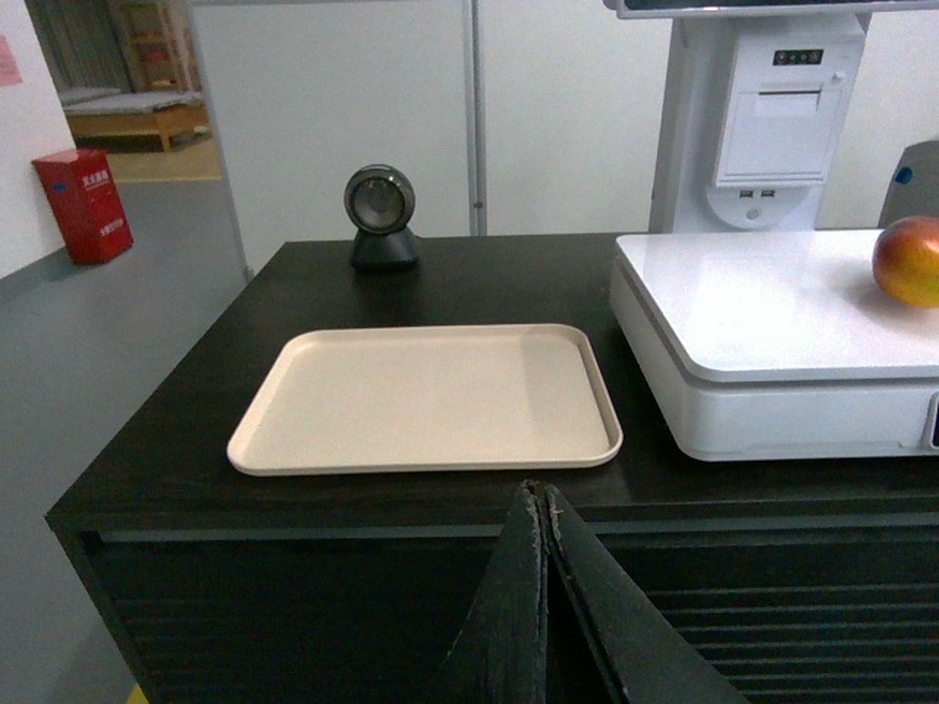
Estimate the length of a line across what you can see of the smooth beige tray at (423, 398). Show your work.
True size ≈ 30.3 cm
Endpoints: (251, 403), (606, 394)
Size in pixels = √((606 - 251)² + (403 - 394)²) = 355 px
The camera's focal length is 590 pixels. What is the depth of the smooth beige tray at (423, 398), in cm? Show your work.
Depth = focal length × true size / size in pixels = 590 × 30.3 / 355 = 50.4 cm
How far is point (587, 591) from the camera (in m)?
0.073
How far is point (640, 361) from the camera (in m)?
0.518
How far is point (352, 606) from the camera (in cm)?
44.3
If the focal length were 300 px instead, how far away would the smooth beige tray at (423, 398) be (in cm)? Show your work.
Depth = focal length × true size / size in pixels = 300 × 30.3 / 355 = 25.6 cm
